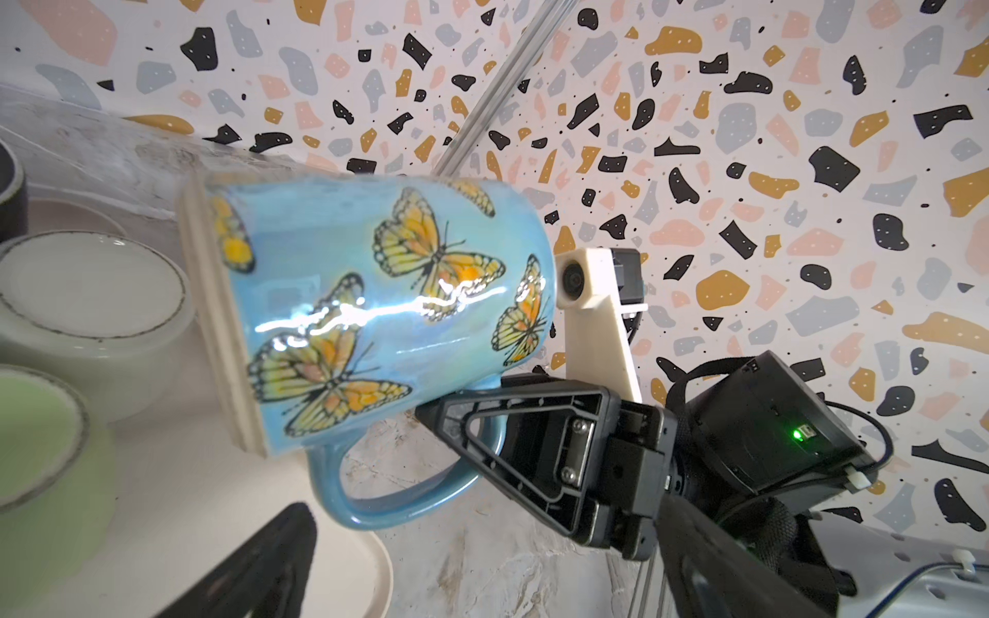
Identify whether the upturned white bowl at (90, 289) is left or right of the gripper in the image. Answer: Left, I think.
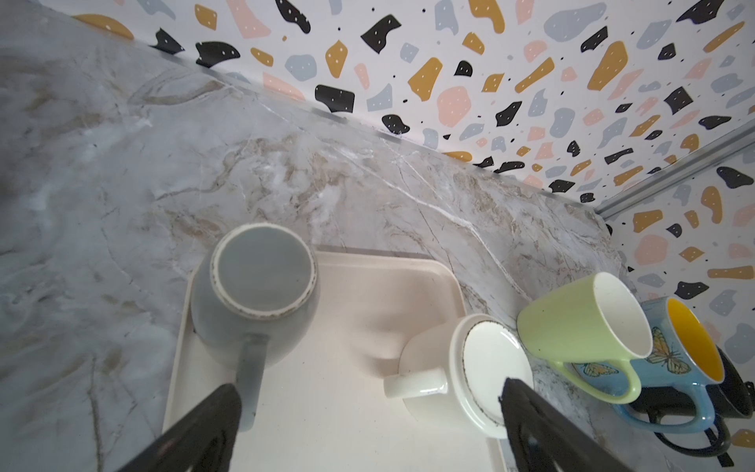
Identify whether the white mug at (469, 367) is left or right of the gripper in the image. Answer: Right, I think.
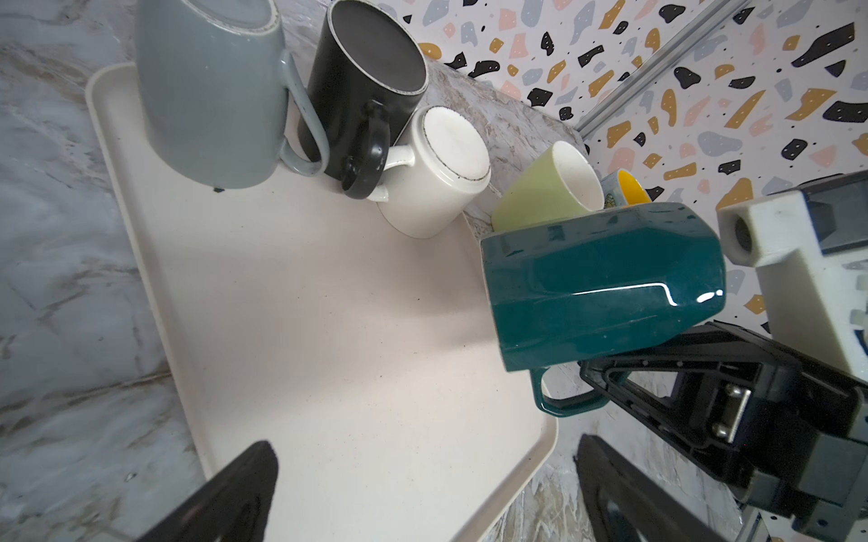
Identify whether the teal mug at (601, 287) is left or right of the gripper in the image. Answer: Right, I think.
